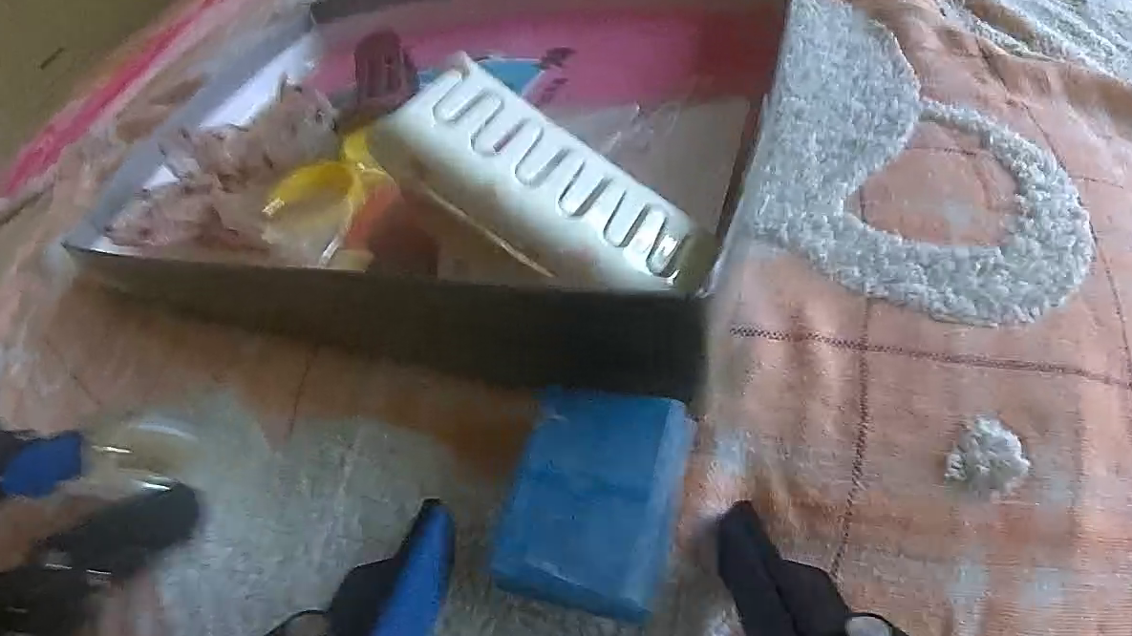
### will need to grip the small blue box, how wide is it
about 3.1 cm

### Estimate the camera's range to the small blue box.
about 10.1 cm

